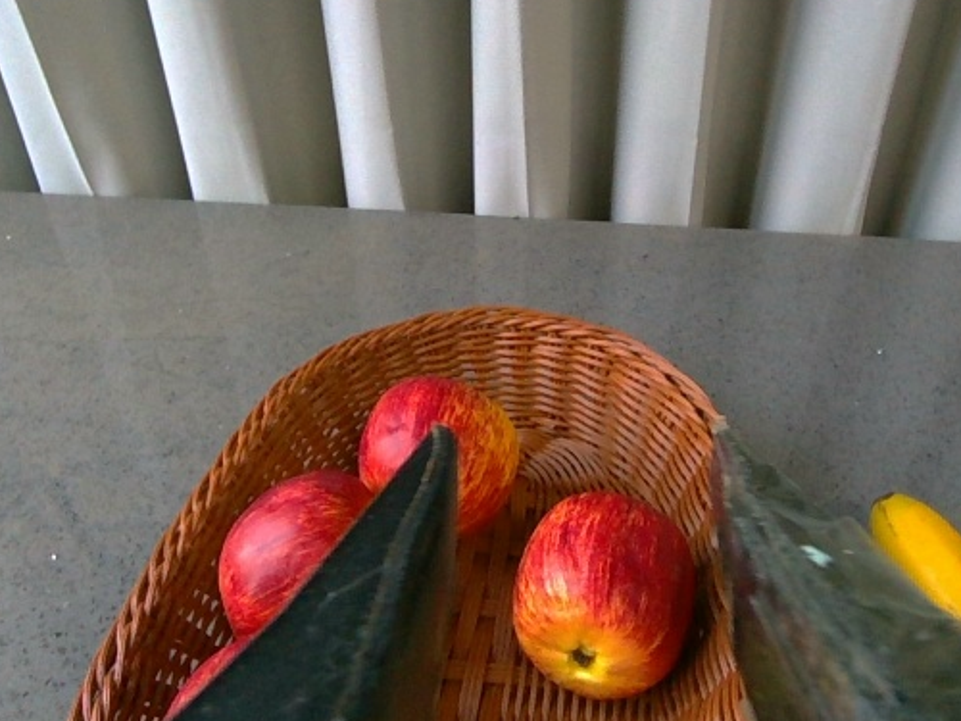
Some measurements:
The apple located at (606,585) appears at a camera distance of 0.272 meters.
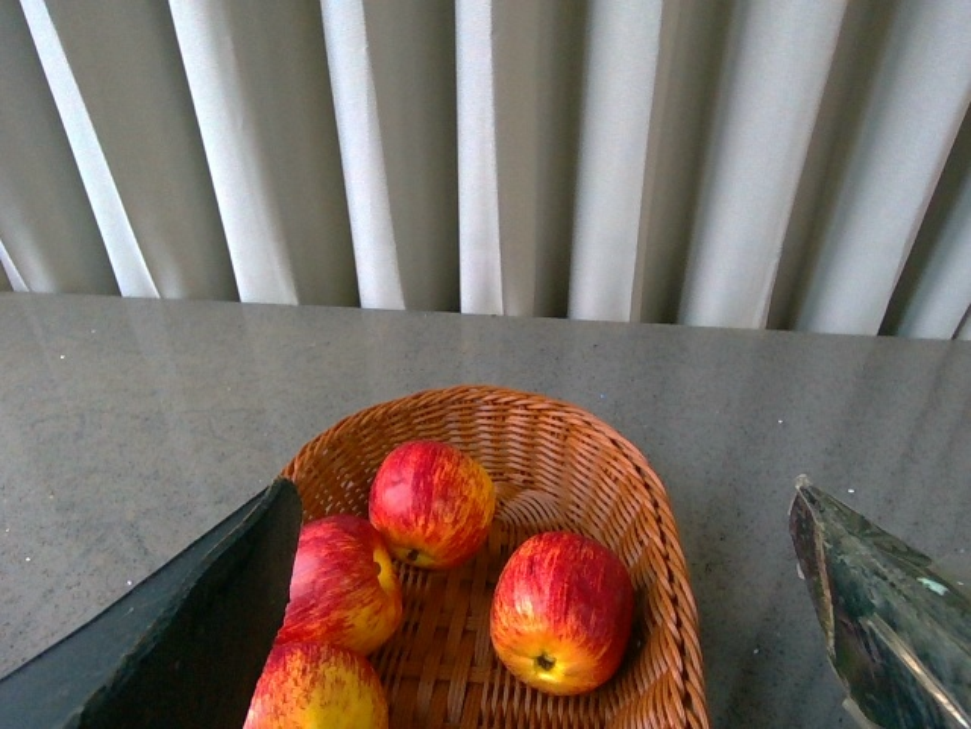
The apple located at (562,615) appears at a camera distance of 0.272 meters.
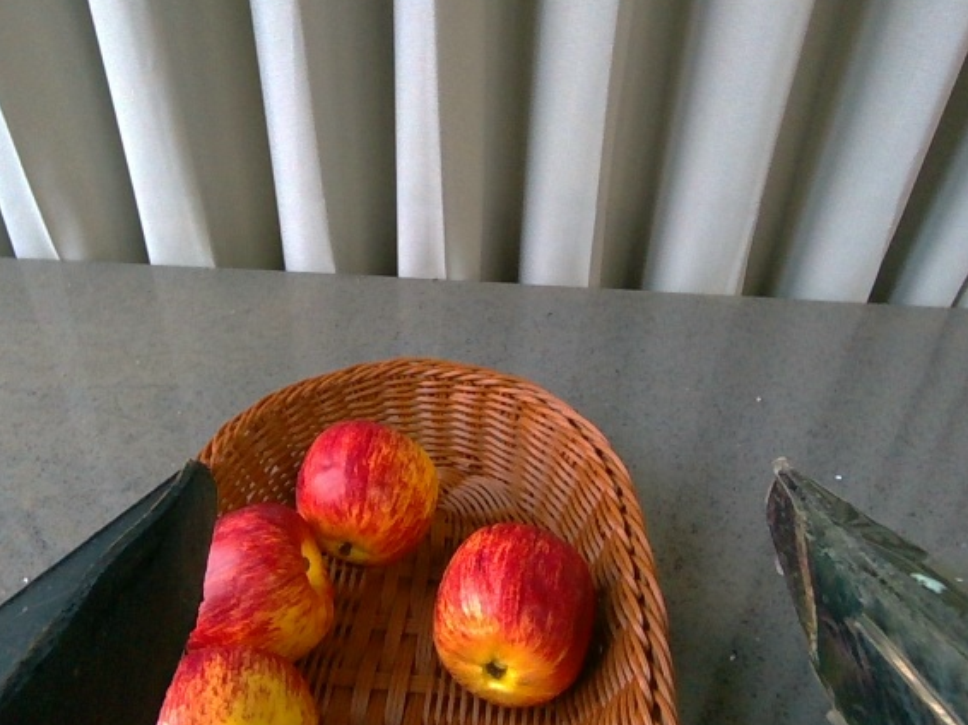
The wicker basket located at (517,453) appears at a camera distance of 0.417 meters.
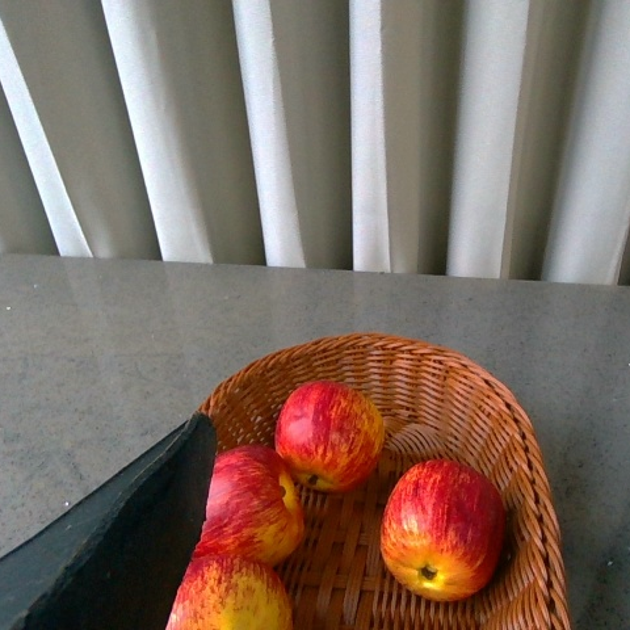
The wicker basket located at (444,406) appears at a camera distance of 0.418 meters.
